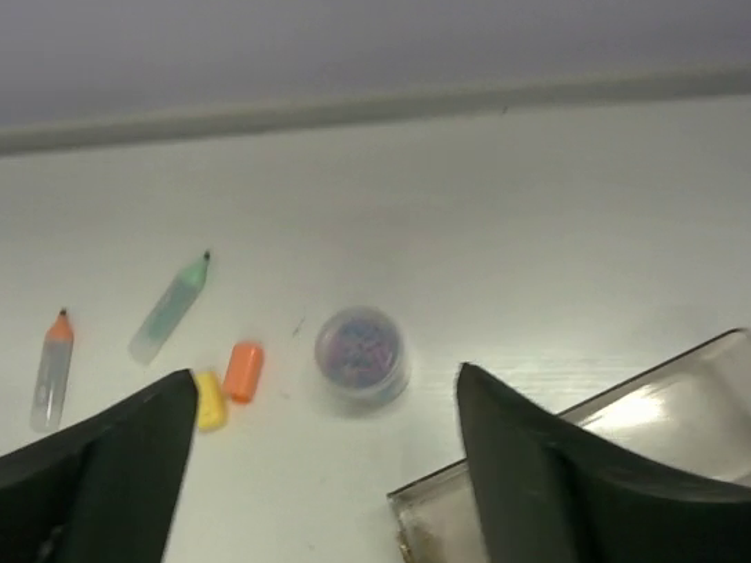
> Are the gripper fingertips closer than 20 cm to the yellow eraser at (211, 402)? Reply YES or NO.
NO
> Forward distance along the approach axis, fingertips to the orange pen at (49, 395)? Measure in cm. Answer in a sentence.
The forward distance from the fingertips along the approach axis to the orange pen at (49, 395) is 15 cm.
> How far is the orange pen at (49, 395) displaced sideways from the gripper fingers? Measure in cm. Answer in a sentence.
The side-to-side move that centers the gripper on the orange pen at (49, 395) is 24 cm to the left.
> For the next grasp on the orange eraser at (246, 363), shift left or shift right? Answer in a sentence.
Relative to the end effector, the orange eraser at (246, 363) falls on the left.
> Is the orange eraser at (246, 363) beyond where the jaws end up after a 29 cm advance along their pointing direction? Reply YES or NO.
NO
